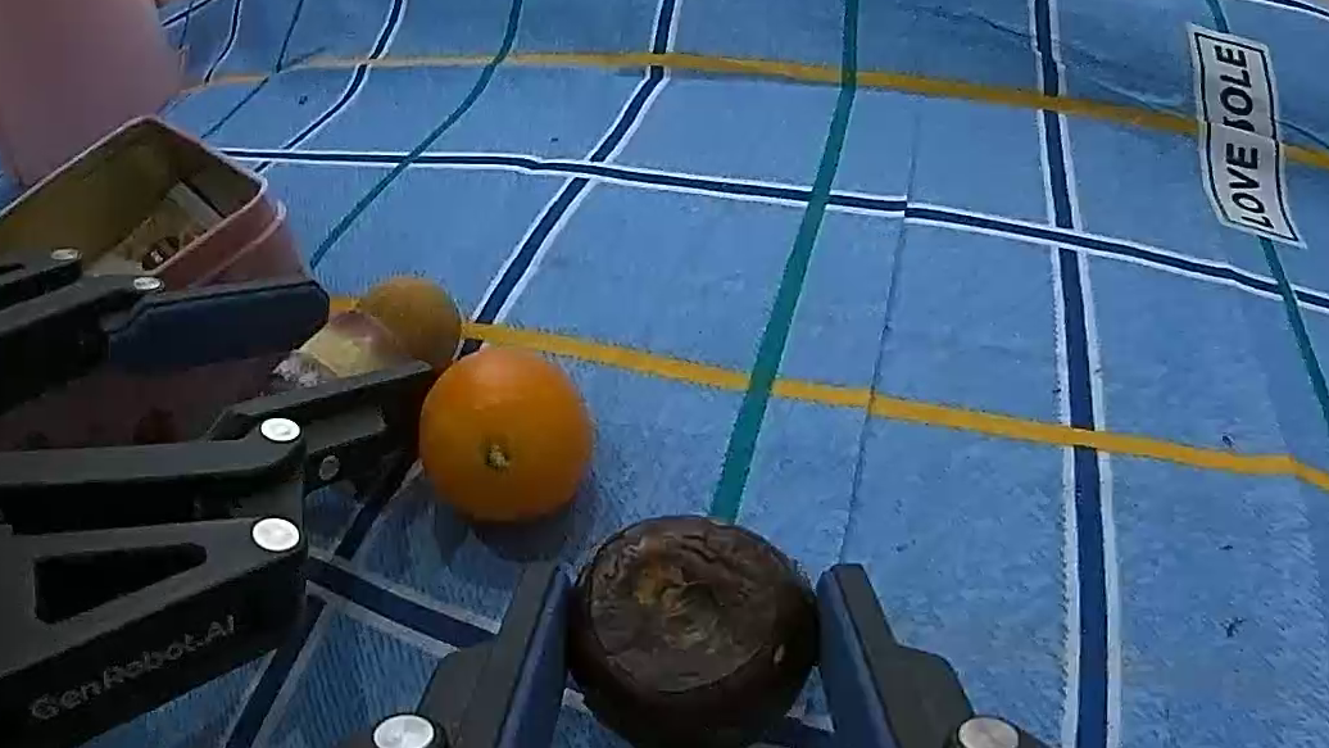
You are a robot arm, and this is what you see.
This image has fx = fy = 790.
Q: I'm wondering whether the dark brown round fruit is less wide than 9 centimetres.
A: yes
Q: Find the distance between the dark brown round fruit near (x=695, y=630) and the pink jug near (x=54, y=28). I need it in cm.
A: 48.1
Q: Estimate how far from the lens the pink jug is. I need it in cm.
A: 31.0
